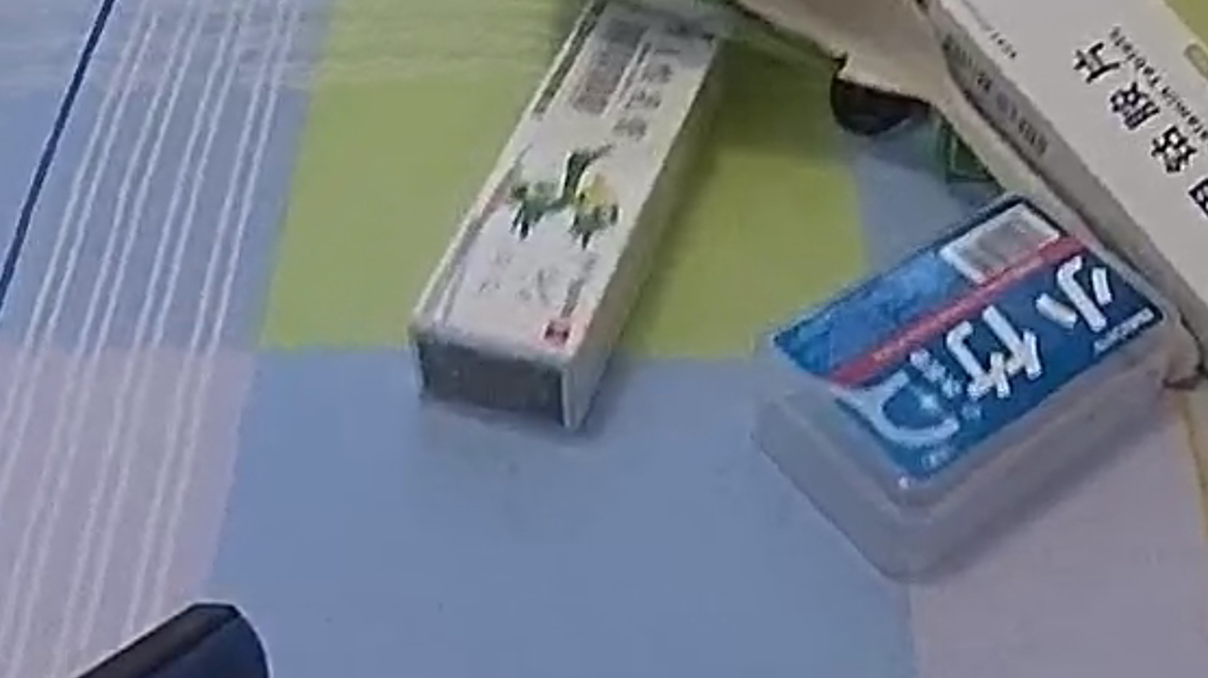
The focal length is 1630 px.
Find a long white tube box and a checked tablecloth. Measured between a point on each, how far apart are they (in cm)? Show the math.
Long white tube box: at (576, 203), depth: about 36.5 cm
Checked tablecloth: at (7, 192), depth: about 39.3 cm
Offset in the image plane: about 15.8 cm
Depth offset = 39.3 - 36.5 = 2.8 cm
Total distance = sqrt(offset in the image plane^2 + depth offset^2) = sqrt(15.8^2 + 2.8^2) = 16.0 cm
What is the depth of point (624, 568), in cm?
33.0
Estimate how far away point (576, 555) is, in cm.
33.2
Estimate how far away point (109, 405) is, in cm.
34.8
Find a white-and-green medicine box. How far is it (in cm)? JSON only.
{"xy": [1185, 131], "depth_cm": 36.8}
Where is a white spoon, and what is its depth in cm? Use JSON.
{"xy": [844, 1], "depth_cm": 40.0}
